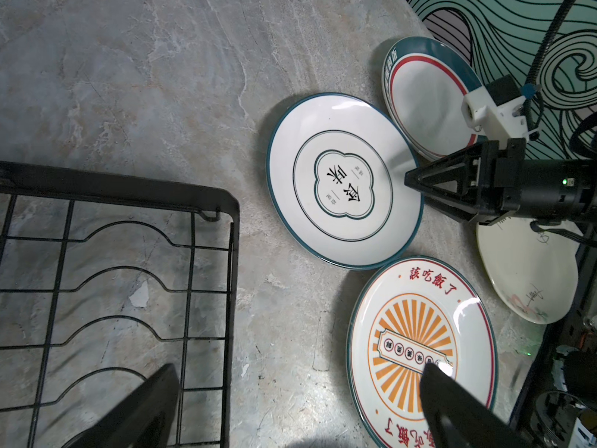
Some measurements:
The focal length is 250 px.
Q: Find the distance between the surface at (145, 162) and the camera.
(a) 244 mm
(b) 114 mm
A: (a) 244 mm
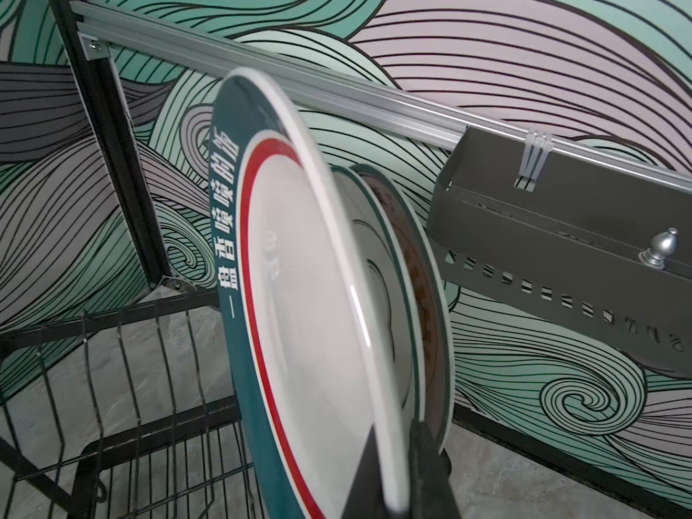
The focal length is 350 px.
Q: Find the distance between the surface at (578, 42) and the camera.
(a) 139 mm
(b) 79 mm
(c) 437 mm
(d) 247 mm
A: (d) 247 mm
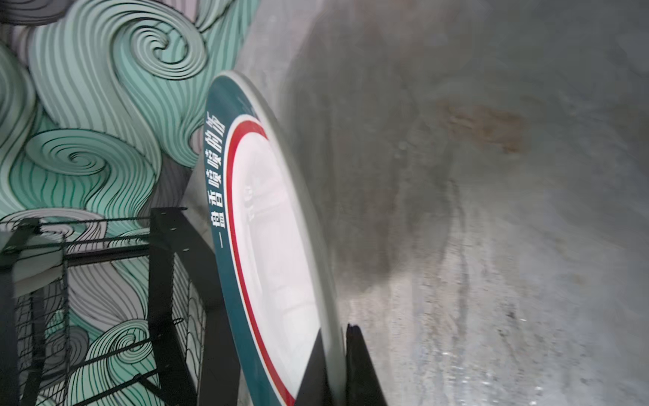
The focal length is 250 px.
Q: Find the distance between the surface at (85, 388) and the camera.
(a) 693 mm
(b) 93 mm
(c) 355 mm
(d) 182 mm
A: (a) 693 mm
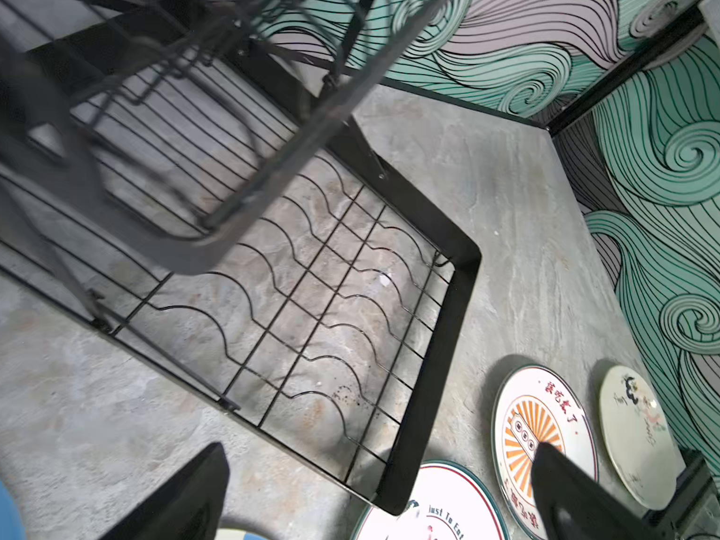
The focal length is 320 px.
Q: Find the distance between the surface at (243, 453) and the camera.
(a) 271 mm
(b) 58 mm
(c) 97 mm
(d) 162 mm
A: (a) 271 mm
